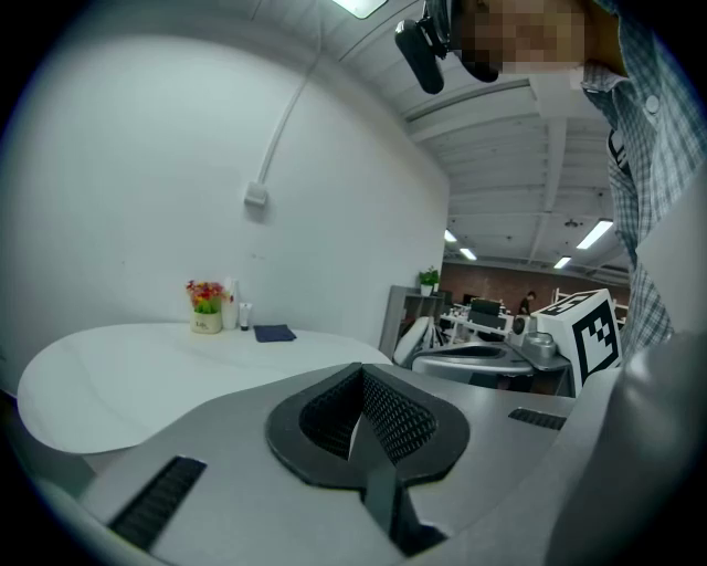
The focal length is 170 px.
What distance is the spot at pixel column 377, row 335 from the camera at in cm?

Looks like 121.6 centimeters.

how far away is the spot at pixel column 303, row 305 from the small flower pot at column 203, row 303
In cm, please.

About 44.6 centimeters.

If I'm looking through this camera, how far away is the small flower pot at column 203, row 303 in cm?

45.5 centimeters.

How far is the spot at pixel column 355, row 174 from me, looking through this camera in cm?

Estimated at 89.6 centimeters.

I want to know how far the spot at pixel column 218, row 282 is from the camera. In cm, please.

Maybe 55.7 centimeters.

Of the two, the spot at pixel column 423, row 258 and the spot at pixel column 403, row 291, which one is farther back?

The spot at pixel column 423, row 258 sits farther back.

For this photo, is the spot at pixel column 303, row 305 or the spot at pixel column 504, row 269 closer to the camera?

It looks like the spot at pixel column 303, row 305 is nearer.

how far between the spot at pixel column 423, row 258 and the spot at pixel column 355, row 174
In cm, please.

Around 96.7 centimeters.

